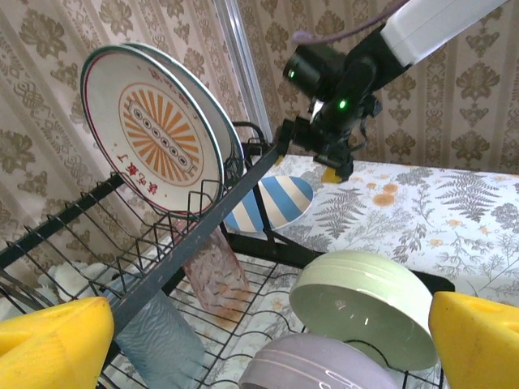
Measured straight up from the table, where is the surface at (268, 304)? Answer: It's 0.000 m up.
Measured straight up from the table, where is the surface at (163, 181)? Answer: It's 0.233 m up.
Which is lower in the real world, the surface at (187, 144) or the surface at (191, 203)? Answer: It's the surface at (191, 203).
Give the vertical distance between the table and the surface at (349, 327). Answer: It's 0.048 m up.
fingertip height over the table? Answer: The drop is 0.321 m.
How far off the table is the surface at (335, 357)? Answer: It's 0.155 m up.
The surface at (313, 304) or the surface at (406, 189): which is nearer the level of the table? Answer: The surface at (406, 189) is lower.
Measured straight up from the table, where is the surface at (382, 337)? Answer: It's 0.051 m up.
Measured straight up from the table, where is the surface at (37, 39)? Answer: Its height is 0.422 m.
